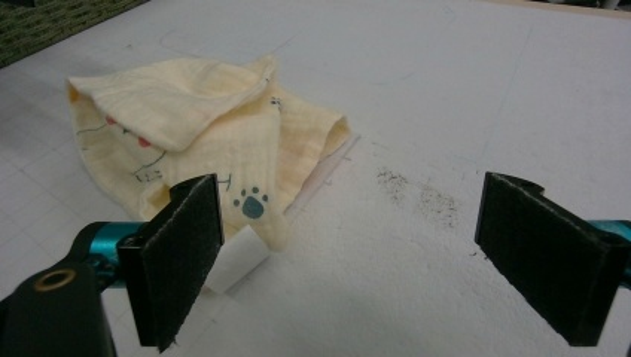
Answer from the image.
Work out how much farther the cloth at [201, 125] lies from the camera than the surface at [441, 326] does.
3.0 cm
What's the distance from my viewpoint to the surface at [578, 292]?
6.5 cm
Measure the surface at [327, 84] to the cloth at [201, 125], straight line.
13.2 cm
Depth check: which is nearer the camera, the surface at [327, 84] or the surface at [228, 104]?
the surface at [228, 104]
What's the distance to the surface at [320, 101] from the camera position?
25.2 cm
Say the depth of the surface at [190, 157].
16.9 cm
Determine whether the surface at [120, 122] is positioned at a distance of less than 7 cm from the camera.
no
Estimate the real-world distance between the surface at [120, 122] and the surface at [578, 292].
20.0 cm
